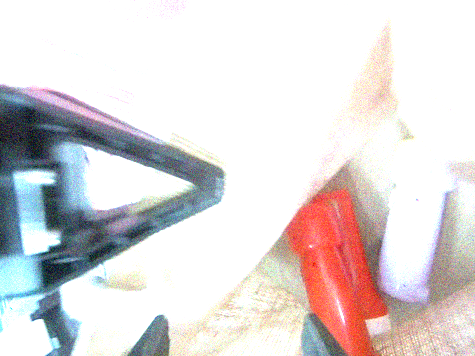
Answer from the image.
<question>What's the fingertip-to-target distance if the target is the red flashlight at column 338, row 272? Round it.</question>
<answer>The gap is 14 centimetres.</answer>
